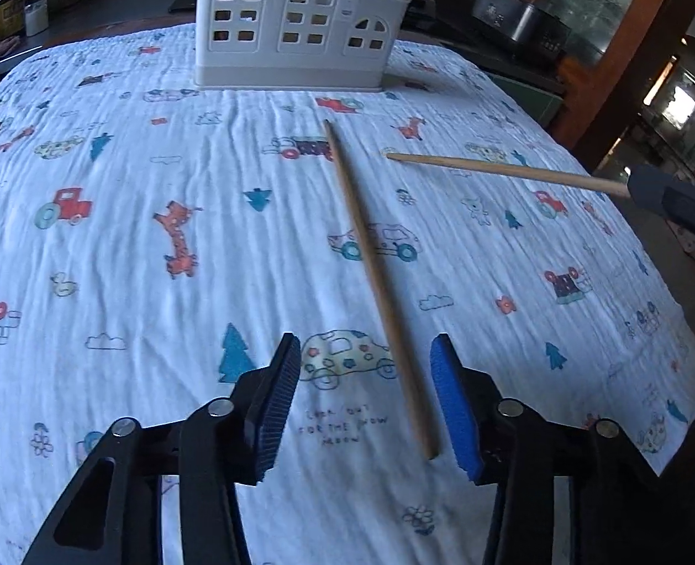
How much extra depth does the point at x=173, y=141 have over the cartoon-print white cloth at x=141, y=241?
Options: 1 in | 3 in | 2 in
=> 2 in
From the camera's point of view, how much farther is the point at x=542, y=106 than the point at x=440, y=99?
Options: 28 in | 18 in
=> 18 in
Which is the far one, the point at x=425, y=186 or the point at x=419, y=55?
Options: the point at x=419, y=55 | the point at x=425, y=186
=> the point at x=419, y=55
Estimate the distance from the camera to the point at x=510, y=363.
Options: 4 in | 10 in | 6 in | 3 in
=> 6 in
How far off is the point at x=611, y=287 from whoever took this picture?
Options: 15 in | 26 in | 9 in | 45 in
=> 9 in
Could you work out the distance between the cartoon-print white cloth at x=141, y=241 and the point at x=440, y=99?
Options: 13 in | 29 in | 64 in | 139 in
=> 13 in
